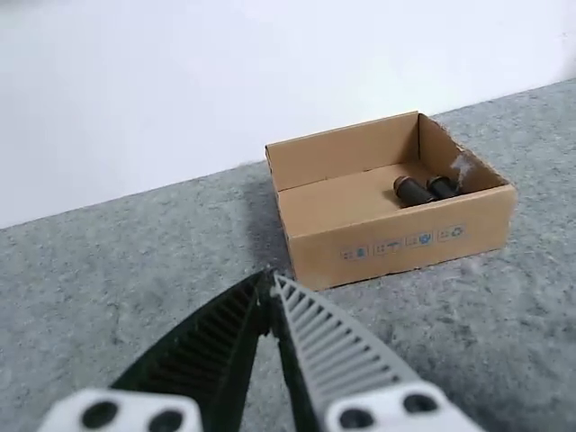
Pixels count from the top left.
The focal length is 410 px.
Prompt: Check: the spot at pixel [527, 37] nearer than 10 inches to camera? (yes/no)
Response: no

Prompt: Which of the cardboard box at [396, 233] or the spot at pixel [344, 401] is the shorter distance from the camera?
Response: spot at pixel [344, 401]

Prompt: If you stretched a string from the cardboard box at [396, 233] straight to the spot at pixel [127, 47], how long would it be in inches? Roughly is fine. Number only.
Response: 12

Prompt: I'd like the distance from the camera to the spot at pixel [234, 375]. In inches, please. Roughly is fine. Number only.
Response: 4

Prompt: depth from camera for the spot at pixel [58, 237]
In inches, please. Roughly is fine. Number only.
Response: 16

Prompt: From the viewpoint of this shot, is the spot at pixel [127, 47] under 7 inches away? (yes/no)
Response: no

Prompt: distance camera the spot at pixel [67, 183]
In inches, please. Roughly is fine. Number only.
Response: 18

Prompt: distance from camera to the spot at pixel [386, 207] in inches? Roughly is fine. Number only.
Response: 14

